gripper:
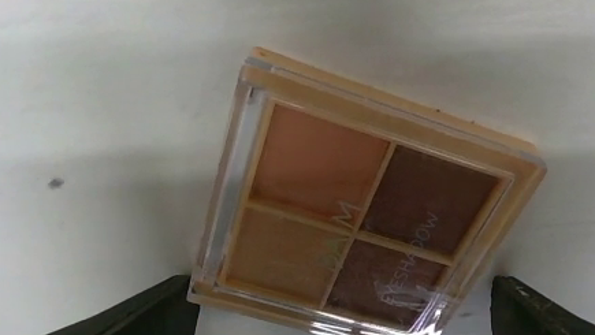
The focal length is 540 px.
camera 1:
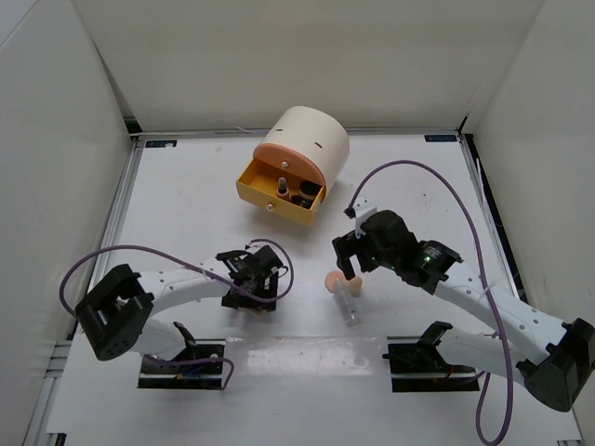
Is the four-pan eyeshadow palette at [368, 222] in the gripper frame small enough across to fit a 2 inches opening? No.
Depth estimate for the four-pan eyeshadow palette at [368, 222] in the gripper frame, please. Somewhere near 4.9 inches.
